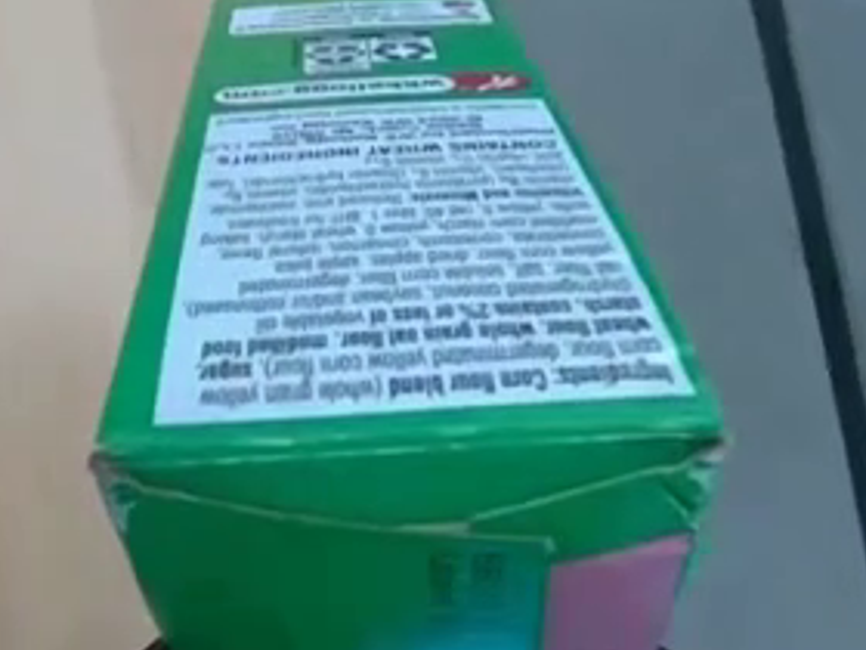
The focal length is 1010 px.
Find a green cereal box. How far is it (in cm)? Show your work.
Position in the image: (388, 345)
Edge pixels: (106, 400), (688, 558)
Span in pixels = sqrt((688 - 106)^2 + (558 - 400)^2) = 603 px
Real span ≈ 4.1 cm
Distance = focal length * real span / span in pixels = 1010 * 4.1 / 603 = 6.9 cm
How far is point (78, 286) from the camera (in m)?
0.29
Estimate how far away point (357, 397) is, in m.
0.07
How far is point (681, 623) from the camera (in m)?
1.60
